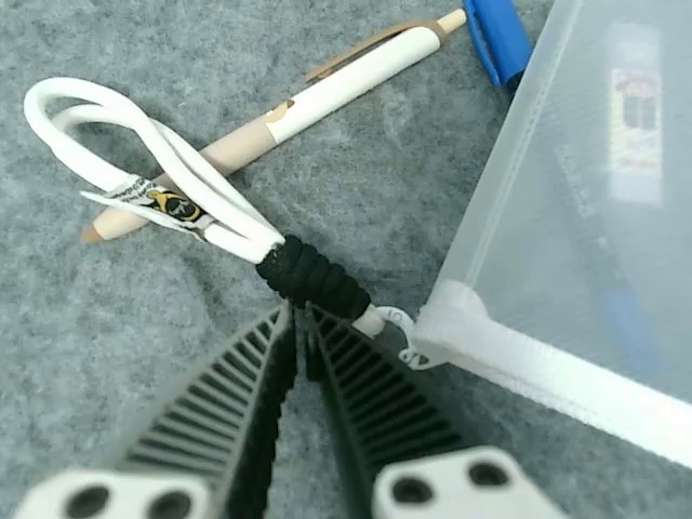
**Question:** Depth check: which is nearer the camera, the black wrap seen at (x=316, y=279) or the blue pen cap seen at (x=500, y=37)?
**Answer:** the black wrap

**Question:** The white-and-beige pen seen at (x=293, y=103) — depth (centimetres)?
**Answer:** 18.7 centimetres

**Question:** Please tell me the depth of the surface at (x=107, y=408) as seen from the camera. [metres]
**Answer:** 0.169 metres

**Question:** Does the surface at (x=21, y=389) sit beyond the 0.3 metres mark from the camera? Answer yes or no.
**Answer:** no

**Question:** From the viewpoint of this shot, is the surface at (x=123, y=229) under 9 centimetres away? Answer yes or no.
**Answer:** no

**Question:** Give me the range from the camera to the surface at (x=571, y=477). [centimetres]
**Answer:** 14.5 centimetres

